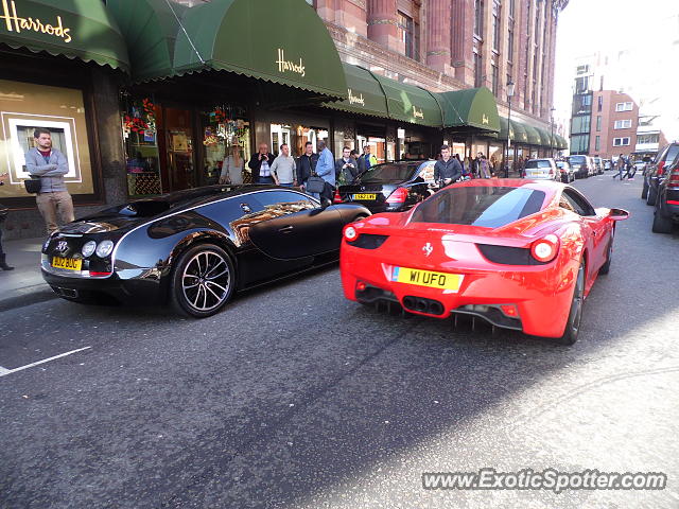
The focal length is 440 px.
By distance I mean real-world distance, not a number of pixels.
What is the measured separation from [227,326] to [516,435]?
2.59 m

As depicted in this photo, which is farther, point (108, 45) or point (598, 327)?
point (108, 45)

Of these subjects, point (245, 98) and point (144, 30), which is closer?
point (144, 30)

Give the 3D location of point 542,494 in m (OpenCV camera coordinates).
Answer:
(0.85, 1.01, 1.84)

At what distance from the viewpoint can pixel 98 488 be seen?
192cm

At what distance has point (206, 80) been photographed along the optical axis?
1023 cm

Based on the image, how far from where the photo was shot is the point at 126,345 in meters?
3.57

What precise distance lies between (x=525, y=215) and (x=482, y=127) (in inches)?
749

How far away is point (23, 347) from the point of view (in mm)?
3607

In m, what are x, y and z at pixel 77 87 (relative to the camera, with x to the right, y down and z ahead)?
(-5.33, -3.41, 8.91)

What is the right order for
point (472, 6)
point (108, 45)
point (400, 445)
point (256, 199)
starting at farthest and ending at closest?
point (472, 6)
point (108, 45)
point (256, 199)
point (400, 445)

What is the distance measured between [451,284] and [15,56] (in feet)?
29.8

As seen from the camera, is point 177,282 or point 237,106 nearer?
point 177,282

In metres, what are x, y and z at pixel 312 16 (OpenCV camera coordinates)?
(-0.60, -5.25, 9.65)

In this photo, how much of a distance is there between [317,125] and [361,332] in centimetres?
1270

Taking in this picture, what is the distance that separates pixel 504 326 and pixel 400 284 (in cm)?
78

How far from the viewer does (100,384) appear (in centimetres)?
289

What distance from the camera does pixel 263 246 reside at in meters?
4.80

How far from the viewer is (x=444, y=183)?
9.75m

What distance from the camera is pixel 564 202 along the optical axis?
3.91 m

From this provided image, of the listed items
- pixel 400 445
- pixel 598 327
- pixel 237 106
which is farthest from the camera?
pixel 237 106

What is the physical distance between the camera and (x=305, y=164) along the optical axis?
33.5ft

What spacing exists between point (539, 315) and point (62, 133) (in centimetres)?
949
